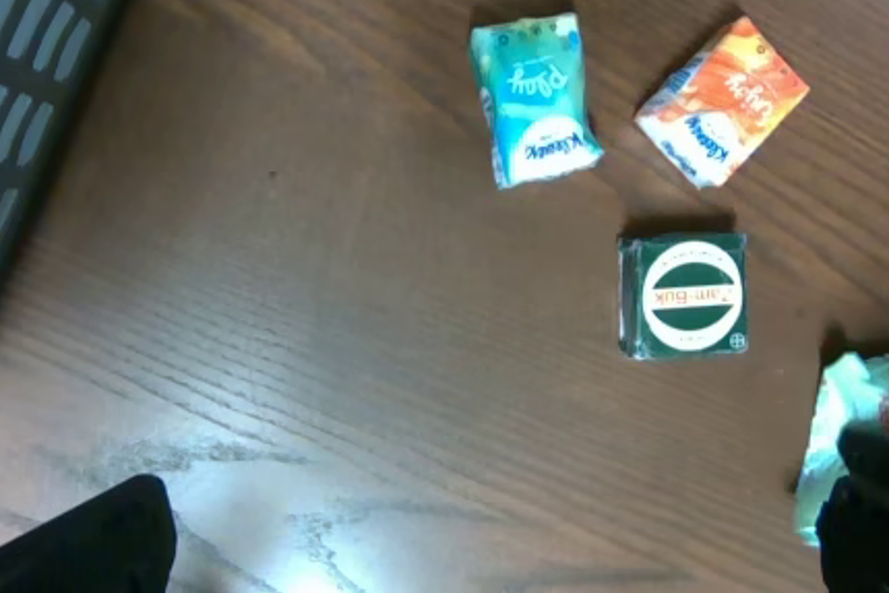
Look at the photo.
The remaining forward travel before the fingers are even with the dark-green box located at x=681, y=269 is 24 cm.
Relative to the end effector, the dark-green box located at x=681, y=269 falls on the right.
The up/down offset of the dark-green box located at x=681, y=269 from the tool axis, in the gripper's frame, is 7 cm down.
